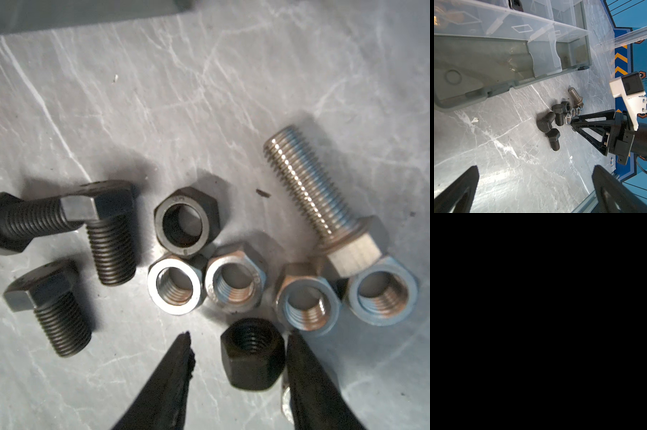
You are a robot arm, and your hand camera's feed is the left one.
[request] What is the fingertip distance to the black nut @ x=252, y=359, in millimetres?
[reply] 9 mm
